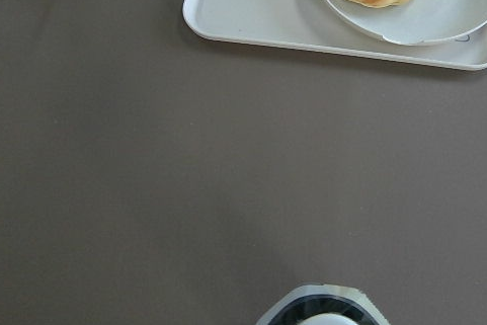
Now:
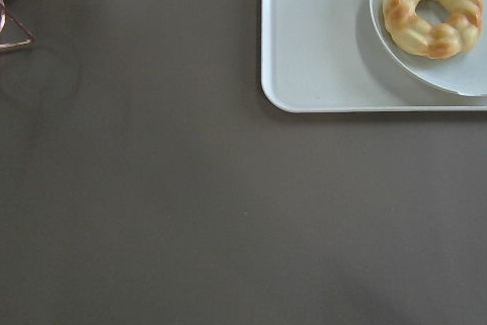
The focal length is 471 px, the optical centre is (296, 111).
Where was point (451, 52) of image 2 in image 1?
out of view
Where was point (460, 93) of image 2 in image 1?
[385, 38]
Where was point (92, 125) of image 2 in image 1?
[6, 27]
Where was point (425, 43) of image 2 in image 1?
out of view
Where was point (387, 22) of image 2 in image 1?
out of view
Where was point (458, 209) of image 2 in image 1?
[366, 157]
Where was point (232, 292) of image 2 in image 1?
[101, 206]
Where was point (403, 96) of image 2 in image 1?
[330, 40]
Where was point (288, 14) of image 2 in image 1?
out of view
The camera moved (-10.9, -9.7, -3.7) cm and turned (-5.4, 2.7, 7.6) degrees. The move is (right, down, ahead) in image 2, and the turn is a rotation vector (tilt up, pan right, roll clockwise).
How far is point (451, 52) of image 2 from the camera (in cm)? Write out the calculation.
Match in image 1: out of view, so can't triangulate
Depth by eye ≈ 47.1 cm
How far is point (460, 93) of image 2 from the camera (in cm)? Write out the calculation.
Match in image 1: (385, 38)
Lens distortion: small
Corrected for the turn = (385, 38) rotated by (5.4, -2.7, -7.6) degrees = (350, -17)
Shift in x = 350 - 460 = -110 px
Pixels from centre = 350 - 296 = 54 px
Depth = (focal length · move right - pixels from centre · move ahead) / shift = (471 · (-10.9) - 54 · (-3.7)) / (-110) = (-5133.9 - (-199.8)) / (-110) = -4934.1 / (-110) = 44.9 cm
